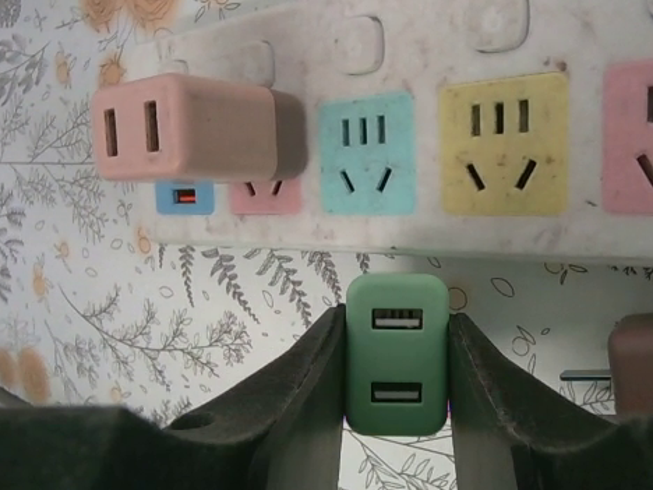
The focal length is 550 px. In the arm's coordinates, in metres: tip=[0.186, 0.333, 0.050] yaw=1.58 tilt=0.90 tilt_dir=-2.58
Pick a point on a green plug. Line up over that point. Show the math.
Green plug: pixel (398, 390)
Where the gripper would land: (465, 299)
Gap right in the image ≈ 0.010 m (measured parallel to the ground, though from here the point appears left of the landing spot)
Gap up in the image ≈ -0.012 m
Image right, in the arm's axes = (cos(yaw), sin(yaw)) = (cos(1.58), sin(1.58)) = (-0.009, 1.000)
Image up, in the arm's axes = (-sin(yaw), cos(yaw)) = (-1.000, -0.009)
Move = gap right × image right + gap up × image up = 0.010 × (-0.009, 1.000) + (-0.012) × (-1.000, -0.009) = (0.012, 0.010) m
New position = tip + move = (0.186, 0.333) + (0.012, 0.010) = (0.198, 0.343) m
Length of the move = √(0.012² + 0.010²) = 0.016 m
Lined up to begin with (within 0.02 m)? 0.016 < 0.02, so yes
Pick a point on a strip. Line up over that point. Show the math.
Strip: pixel (569, 27)
Where the gripper would land: (465, 299)
Gap right in the image ≈ 0.041 m
Gap up in the image ≈ 0.074 m
Image right, in the arm's axes = (cos(yaw), sin(yaw)) = (cos(1.58), sin(1.58)) = (-0.009, 1.000)
Image up, in the arm's axes = (-sin(yaw), cos(yaw)) = (-1.000, -0.009)
Move = gap right × image right + gap up × image up = 0.041 × (-0.009, 1.000) + 0.074 × (-1.000, -0.009) = (-0.074, 0.040) m
New position = tip + move = (0.186, 0.333) + (-0.074, 0.040) = (0.112, 0.373) m
Length of the move = √((-0.074)² + 0.040²) = 0.084 m
Lined up to begin with (within 0.02 m)? 0.084 ≥ 0.02, so no
